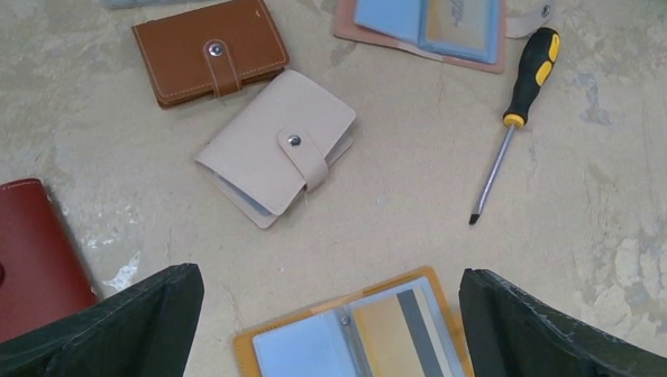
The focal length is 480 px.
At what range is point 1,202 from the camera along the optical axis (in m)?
0.323

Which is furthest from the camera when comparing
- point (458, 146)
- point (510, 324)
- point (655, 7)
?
point (655, 7)

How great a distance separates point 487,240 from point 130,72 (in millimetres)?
315

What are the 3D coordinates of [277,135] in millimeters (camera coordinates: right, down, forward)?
(-41, -39, 363)

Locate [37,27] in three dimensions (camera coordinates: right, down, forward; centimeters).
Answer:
(-23.0, -12.6, 38.7)

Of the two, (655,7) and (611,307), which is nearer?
(611,307)

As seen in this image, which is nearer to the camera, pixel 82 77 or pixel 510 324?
pixel 510 324

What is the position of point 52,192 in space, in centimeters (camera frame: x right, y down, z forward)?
(-20.0, 0.3, 35.1)

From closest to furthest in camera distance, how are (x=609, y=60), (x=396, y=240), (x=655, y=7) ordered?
(x=396, y=240) < (x=609, y=60) < (x=655, y=7)

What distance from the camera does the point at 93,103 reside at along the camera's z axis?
0.375 metres

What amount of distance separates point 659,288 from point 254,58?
391 millimetres

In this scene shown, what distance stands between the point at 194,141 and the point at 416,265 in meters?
0.196

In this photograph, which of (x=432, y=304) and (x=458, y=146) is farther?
(x=458, y=146)

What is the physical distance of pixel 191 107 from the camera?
0.385 meters

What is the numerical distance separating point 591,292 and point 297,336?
0.809 ft

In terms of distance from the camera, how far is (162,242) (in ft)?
1.154

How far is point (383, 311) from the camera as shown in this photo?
13.55 inches

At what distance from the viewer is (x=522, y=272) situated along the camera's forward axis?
15.18 inches

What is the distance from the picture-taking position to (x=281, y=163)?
14.07 inches

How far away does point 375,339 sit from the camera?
0.339m

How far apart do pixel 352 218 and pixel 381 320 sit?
82 mm

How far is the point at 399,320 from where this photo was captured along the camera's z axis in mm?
343

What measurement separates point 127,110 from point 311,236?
6.73 inches
